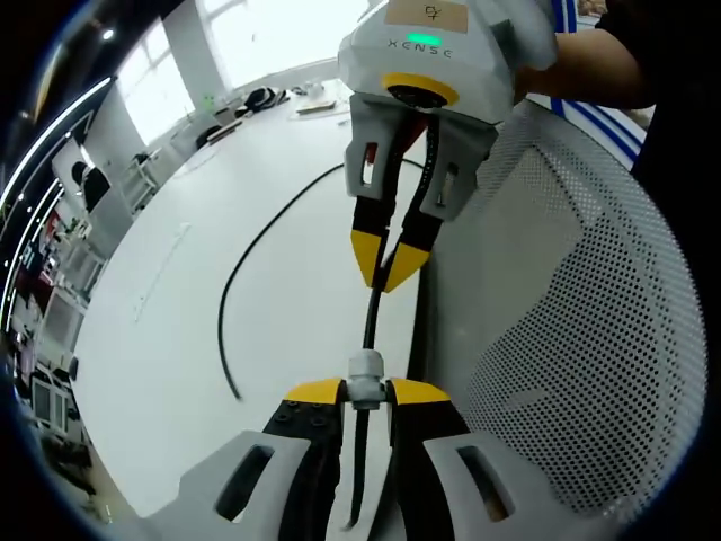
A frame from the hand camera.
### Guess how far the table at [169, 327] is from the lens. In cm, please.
Roughly 32.1 cm.

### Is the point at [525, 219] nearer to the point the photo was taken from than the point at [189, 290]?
yep

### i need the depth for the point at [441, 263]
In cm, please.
It's 29.5 cm away.

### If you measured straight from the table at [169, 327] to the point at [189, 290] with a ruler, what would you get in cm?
approx 8.4 cm

